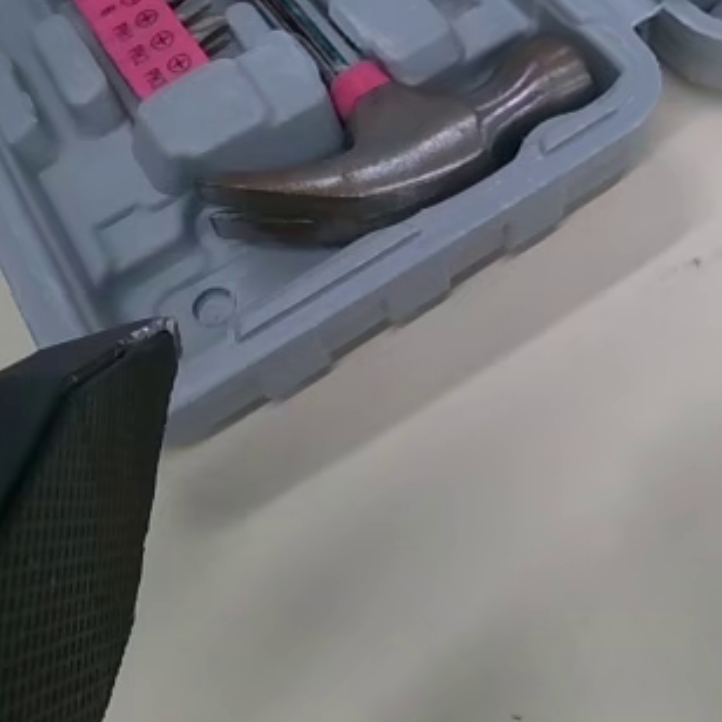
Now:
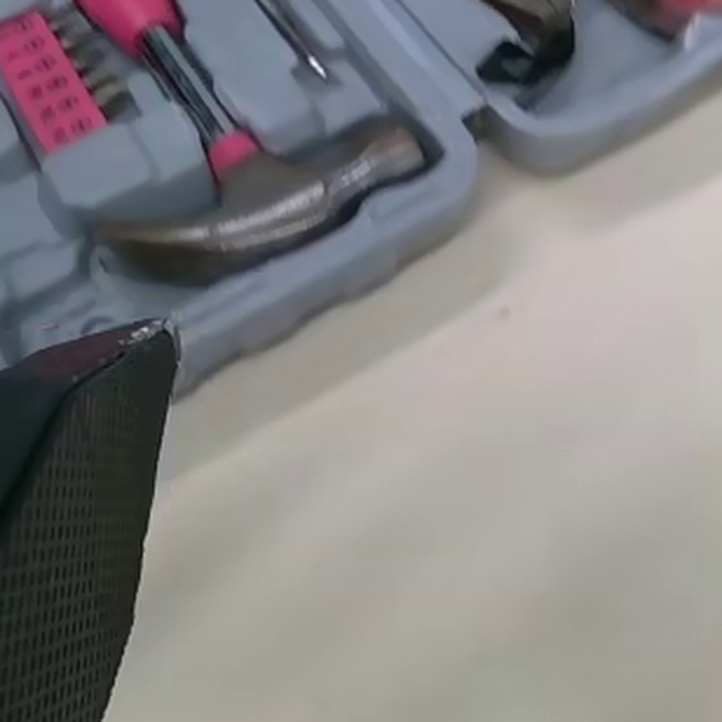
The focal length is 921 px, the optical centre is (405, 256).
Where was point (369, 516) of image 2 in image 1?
[564, 516]
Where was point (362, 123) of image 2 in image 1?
[509, 44]
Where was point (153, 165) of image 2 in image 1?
[267, 105]
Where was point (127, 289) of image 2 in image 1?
[244, 253]
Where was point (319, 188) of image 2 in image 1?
[472, 121]
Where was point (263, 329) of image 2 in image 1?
[416, 292]
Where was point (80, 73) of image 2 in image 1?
[173, 6]
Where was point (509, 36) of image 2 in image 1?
out of view
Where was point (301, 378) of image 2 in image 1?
[462, 350]
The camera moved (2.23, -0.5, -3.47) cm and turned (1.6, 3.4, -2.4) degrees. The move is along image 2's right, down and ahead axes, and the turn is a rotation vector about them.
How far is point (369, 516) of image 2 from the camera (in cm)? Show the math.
Match in image 1: (564, 516)
Lens distortion: small
With the camera's turn undone = (564, 516) rotated by (-1.6, -3.4, 2.4) degrees = (498, 547)
Disparity in x = 498 - 369 = 129 px
Pixels from centre = 498 - 405 = 93 px
Depth = (focal length * move right - pixels from centre * move ahead) / disparity = (921 * 2.23 - 93 * (-3.47)) / 129 = (2053.83 - (-322.71)) / 129 = 2376.54 / 129 = 18.4 cm
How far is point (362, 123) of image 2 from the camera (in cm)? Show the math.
Match in image 1: (509, 44)
Lens distortion: small
With the camera's turn undone = (509, 44) rotated by (-1.6, -3.4, 2.4) degrees = (462, 75)
Disparity in x = 462 - 362 = 100 px
Pixels from centre = 462 - 405 = 57 px
Depth = (focal length * move right - pixels from centre * move ahead) / disparity = (921 * 2.23 - 57 * (-3.47)) / 100 = (2053.83 - (-197.79)) / 100 = 2251.62 / 100 = 22.5 cm
